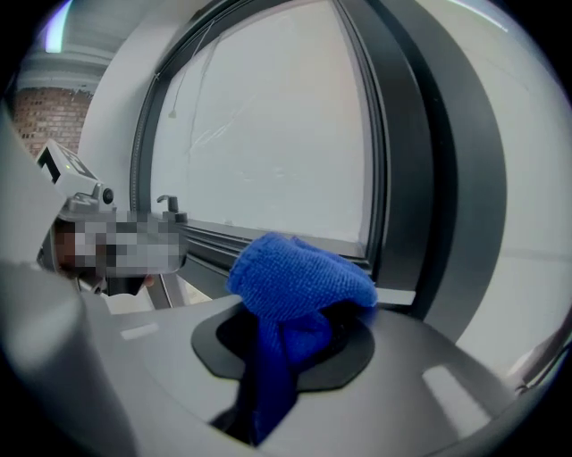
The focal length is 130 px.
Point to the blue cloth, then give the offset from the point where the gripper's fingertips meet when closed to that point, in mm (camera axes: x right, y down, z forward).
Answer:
(299, 281), offset (14, -25, -41)

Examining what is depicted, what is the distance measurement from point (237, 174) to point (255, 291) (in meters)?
0.217

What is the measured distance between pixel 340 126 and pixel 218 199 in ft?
0.821

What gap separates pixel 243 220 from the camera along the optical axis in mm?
237

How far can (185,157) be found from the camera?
293 millimetres

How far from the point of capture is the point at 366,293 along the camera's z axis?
0.066m

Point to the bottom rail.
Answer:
(218, 245)

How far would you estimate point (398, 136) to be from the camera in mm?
70

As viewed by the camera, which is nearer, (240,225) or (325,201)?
(325,201)

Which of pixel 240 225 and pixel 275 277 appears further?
pixel 240 225

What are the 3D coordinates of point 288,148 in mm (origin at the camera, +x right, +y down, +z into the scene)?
(3, -115, 184)

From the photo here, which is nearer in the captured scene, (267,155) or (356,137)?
(356,137)

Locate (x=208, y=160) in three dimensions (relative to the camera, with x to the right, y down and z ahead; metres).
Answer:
(-0.169, -0.144, 0.254)

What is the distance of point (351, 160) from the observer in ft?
0.502

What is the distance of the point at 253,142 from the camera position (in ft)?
0.673

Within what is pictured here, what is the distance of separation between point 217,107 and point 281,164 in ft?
0.771

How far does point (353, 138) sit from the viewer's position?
0.147 meters

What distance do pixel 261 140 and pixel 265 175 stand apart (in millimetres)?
61

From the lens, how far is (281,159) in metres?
0.191
